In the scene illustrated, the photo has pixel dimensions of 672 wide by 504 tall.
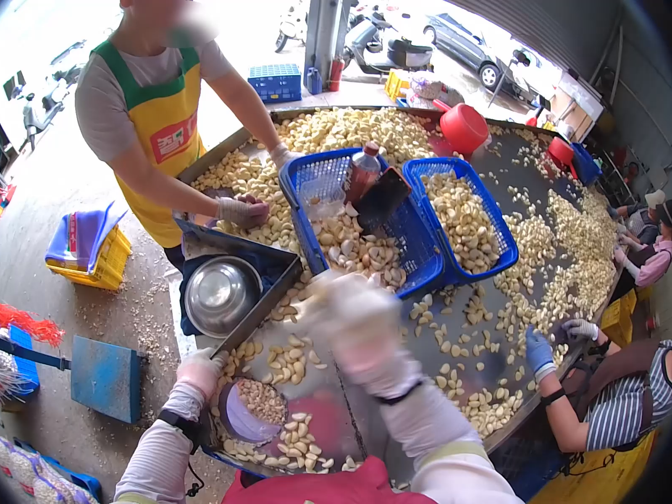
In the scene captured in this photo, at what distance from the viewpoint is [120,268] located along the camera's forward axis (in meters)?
1.20

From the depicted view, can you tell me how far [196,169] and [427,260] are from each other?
69.1 centimetres

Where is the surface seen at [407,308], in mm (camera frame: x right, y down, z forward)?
(175, 135, 597)

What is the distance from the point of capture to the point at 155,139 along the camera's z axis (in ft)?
1.45

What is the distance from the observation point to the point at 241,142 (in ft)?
2.57

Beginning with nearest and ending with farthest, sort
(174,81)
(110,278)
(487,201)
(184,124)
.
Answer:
(174,81)
(184,124)
(487,201)
(110,278)

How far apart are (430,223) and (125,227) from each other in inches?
74.89

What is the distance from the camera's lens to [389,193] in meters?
1.01

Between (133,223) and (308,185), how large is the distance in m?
1.62

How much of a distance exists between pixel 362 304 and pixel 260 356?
334mm

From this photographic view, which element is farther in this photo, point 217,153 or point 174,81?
point 217,153

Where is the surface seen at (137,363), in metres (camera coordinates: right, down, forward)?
(-1.072, 0.620, 0.993)

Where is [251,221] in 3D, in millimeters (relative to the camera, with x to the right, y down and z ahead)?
(-210, -76, 612)

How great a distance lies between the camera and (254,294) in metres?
0.54

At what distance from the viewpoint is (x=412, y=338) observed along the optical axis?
0.55m

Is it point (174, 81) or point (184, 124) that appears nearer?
point (174, 81)

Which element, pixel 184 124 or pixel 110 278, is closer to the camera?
pixel 184 124

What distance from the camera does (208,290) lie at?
50.0 centimetres

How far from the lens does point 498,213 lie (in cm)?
56.5

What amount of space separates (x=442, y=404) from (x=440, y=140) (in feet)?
3.38

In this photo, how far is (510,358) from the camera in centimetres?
54.8

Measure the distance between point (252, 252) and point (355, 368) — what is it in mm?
364

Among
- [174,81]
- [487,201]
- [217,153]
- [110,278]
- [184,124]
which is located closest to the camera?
[174,81]
